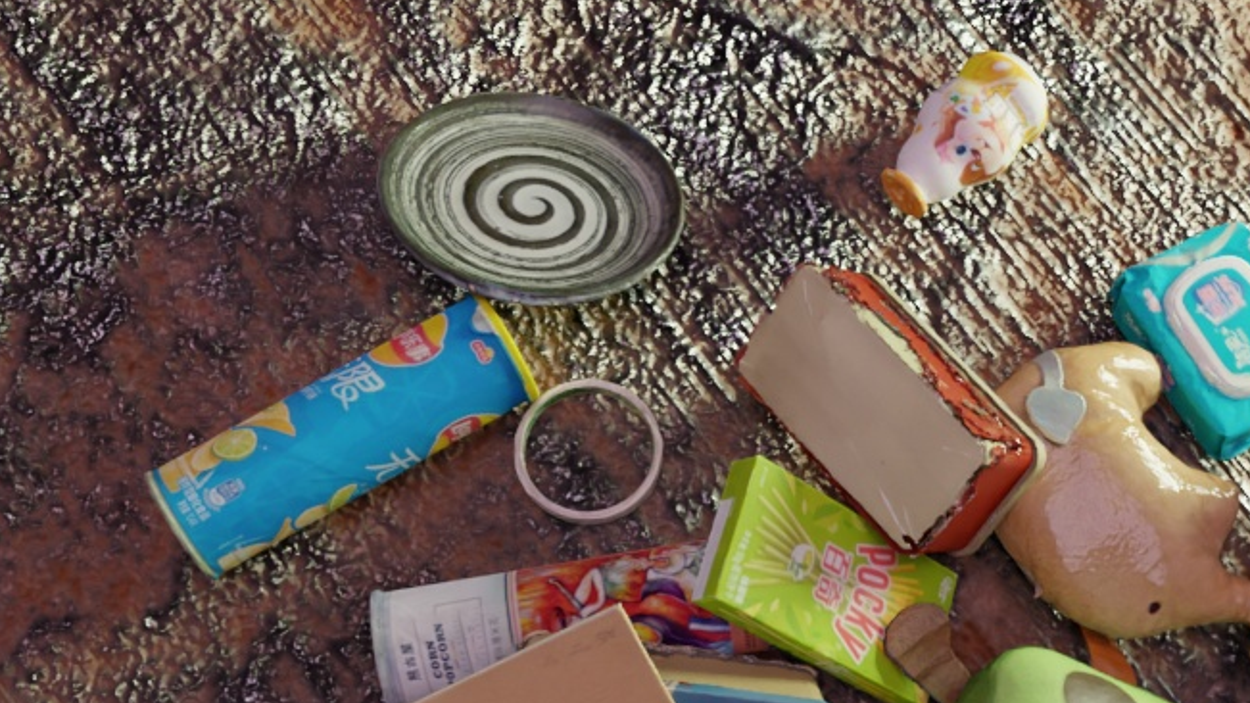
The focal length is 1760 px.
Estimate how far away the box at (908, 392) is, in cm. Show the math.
Edge pixels: (774, 305), (999, 521)
Physical span ~ 17.2 cm
Apparent span = sqrt((999 - 774)**2 + (521 - 305)**2) = 312 px
Depth = focal length * physical span / apparent span = 1760 * 17.2 / 312 = 97.0 cm
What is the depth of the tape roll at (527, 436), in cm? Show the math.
Edge pixels: (512, 451), (665, 451)
Physical span ~ 8.9 cm
Apparent span = 665 - 512 = 153 px
Depth = focal length * physical span / apparent span = 1760 * 8.9 / 153 = 102.4 cm
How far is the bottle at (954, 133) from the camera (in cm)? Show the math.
Edge pixels: (1031, 68), (894, 206)
Physical span ~ 11.7 cm
Apparent span = sqrt((1031 - 894)**2 + (206 - 68)**2) = 194 px
Depth = focal length * physical span / apparent span = 1760 * 11.7 / 194 = 106.1 cm
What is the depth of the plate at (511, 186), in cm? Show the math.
Edge pixels: (381, 198), (683, 200)
Physical span ~ 17.7 cm
Apparent span = sqrt((683 - 381)**2 + (200 - 198)**2) = 302 px
Depth = focal length * physical span / apparent span = 1760 * 17.7 / 302 = 103.2 cm
